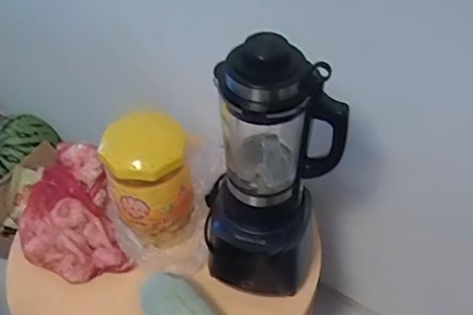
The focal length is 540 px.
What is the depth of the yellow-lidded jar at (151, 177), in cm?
98.9
